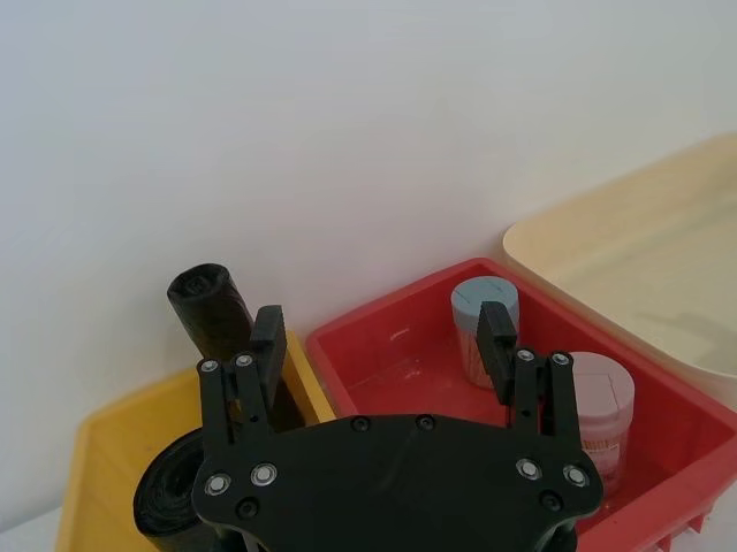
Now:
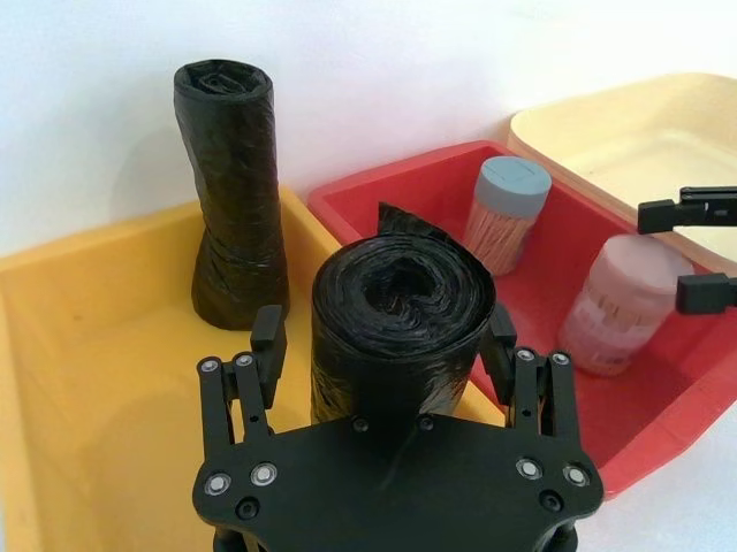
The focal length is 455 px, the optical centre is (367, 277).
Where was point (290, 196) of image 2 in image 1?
[295, 338]
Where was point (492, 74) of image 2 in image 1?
[473, 198]
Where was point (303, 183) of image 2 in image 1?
[307, 326]
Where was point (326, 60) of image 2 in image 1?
[299, 235]
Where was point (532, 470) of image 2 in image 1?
on the gripper
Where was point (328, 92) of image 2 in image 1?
[308, 256]
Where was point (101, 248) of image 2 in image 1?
[156, 399]
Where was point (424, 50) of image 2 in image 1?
[389, 202]
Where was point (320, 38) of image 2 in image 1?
[289, 222]
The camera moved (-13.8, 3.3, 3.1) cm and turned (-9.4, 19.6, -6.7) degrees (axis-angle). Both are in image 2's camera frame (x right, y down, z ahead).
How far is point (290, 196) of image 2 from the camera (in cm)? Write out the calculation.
Match in image 1: (295, 338)
Lens distortion: small
With the camera's turn undone = (295, 338) rotated by (9.4, -19.6, 6.7) degrees = (117, 246)
Shift in x = 117 - 290 = -173 px
Pixels from centre = 117 - 367 = -250 px
Depth = (focal length * move right - pixels from centre * move ahead) / shift = (455 * (-13.8) - (-250) * 3.1) / (-173) = (-6279 - (-775)) / (-173) = -5504 / (-173) = 31.8 cm
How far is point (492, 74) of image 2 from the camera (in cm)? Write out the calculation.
Match in image 1: (473, 198)
Lens distortion: small
With the camera's turn undone = (473, 198) rotated by (9.4, -19.6, 6.7) degrees = (329, 125)
Shift in x = 329 - 492 = -163 px
Pixels from centre = 329 - 367 = -38 px
Depth = (focal length * move right - pixels from centre * move ahead) / shift = (455 * (-13.8) - (-38) * 3.1) / (-163) = (-6279 - (-117.8)) / (-163) = -6161.2 / (-163) = 37.8 cm
